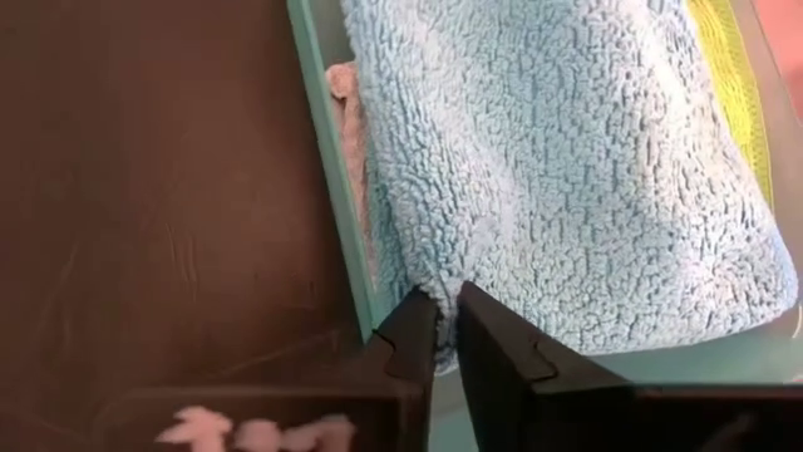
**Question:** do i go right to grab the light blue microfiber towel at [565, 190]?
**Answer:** yes

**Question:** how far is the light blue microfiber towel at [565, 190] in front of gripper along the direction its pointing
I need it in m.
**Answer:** Something like 0.027 metres.

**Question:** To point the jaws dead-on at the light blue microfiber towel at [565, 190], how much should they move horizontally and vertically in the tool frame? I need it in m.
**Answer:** Go 0.040 metres right and 0.022 metres up.

